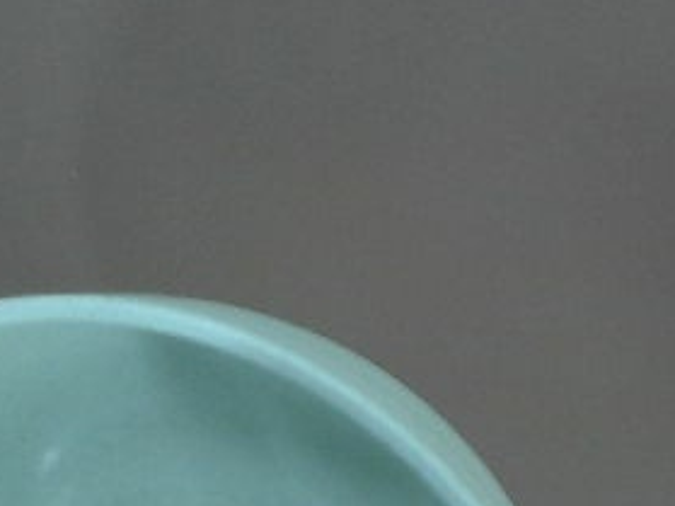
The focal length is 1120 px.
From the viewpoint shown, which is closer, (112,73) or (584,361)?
(584,361)

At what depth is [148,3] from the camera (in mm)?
359

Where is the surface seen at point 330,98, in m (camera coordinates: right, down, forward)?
(-0.002, -0.048, 0.345)

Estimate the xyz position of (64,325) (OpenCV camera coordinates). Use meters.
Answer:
(-0.049, 0.013, 0.215)

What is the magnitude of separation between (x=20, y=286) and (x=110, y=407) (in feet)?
0.577

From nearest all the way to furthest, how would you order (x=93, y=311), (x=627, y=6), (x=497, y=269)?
(x=93, y=311) < (x=627, y=6) < (x=497, y=269)

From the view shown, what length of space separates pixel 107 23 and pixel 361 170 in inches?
3.74

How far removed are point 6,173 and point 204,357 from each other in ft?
0.619

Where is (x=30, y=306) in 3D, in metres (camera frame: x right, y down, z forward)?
(-0.054, 0.009, 0.208)

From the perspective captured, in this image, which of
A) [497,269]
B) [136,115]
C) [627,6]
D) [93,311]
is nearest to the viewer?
[93,311]

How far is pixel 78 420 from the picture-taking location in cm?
21.9

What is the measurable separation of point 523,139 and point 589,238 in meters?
0.035

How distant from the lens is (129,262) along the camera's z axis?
0.370 meters

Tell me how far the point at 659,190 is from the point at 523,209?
0.041 metres

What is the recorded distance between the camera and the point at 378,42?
33.8 cm

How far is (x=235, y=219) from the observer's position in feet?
1.175

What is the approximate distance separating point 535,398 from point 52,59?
18.7 cm

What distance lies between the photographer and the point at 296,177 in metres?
0.351

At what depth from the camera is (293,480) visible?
8.59 inches

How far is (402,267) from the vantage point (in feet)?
1.129

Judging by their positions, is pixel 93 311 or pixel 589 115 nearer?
pixel 93 311

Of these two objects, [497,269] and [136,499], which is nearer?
[136,499]

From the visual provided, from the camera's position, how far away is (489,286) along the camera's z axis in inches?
13.26
